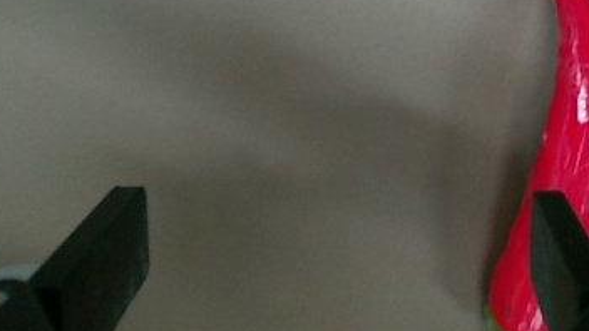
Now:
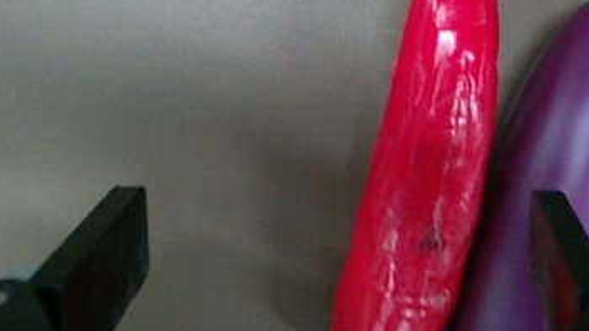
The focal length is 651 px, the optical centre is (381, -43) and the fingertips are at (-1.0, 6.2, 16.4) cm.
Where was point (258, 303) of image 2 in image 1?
[431, 282]
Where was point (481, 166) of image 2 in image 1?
out of view
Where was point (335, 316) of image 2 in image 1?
[494, 296]
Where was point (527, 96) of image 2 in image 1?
out of view
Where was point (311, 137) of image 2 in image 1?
[472, 174]
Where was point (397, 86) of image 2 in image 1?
[546, 152]
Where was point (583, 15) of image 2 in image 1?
out of view
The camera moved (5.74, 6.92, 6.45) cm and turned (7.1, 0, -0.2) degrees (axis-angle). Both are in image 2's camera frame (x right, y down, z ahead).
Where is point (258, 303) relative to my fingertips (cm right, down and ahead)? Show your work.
In image 1: (431, 282)
Lens distortion: small
Without the rotation = (431, 282) rotated by (-7.1, 0, 0.2) degrees = (433, 390)
Disparity in x = 433 − 258 = 175 px
Pixels from centre = 433 − 381 = 52 px
Depth = (focal length × move right − pixels from centre × move ahead) ÷ disparity = (651 × 5.74 − 52 × 6.45) ÷ 175 = (3736.74 − 335.4) ÷ 175 = 3401.34 ÷ 175 = 19.4 cm
Right of the camera = (x − centre x) × depth ÷ focal length = (258 − 381) × 19.4 ÷ 651 = -3.7 cm
Down from the camera = (y − centre y) × depth ÷ focal length = (303 − (-43)) × 19.4 ÷ 651 = 10.3 cm
From the fingertips = (right, down, depth) − fingertips = (-3.7, 10.3, 19.4) − (-1.0, 6.2, 16.4) = (-2.7, 4.1, 3.0) cm
If I closed now, would that point be between the fingertips? no
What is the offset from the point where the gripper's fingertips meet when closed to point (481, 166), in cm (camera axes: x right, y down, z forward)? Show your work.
In image 1: out of view, so can't triangulate
Depth by eye ≈ 17.1 cm
Right of the camera = (x − centre x) × depth ÷ focal length = (481 − 381) × 17.1 ÷ 651 = 2.6 cm
Down from the camera = (y − centre y) × depth ÷ focal length = (166 − (-43)) × 17.1 ÷ 651 = 5.5 cm
From the fingertips = (right, down, depth) − fingertips = (2.6, 5.5, 17.1) − (-1.0, 6.2, 16.4) = (3.6, -0.7, 0.7) cm
If I closed now, would that point be between the fingertips? maybe
